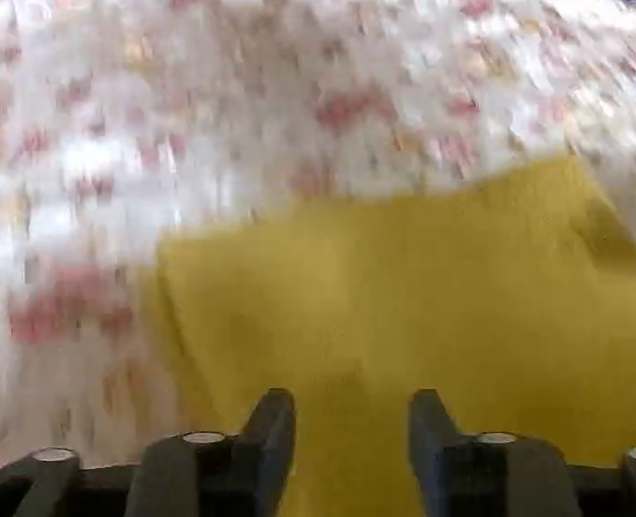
Camera distance of the spot at pixel column 548, row 284? (Unit: cm) -> About 27.7 centimeters.
Find the depth of the spot at pixel column 557, row 97. (Unit: cm) -> About 44.9 centimeters.
Which has the lower depth value, the spot at pixel column 490, row 444 or the spot at pixel column 113, row 16? -> The spot at pixel column 490, row 444.
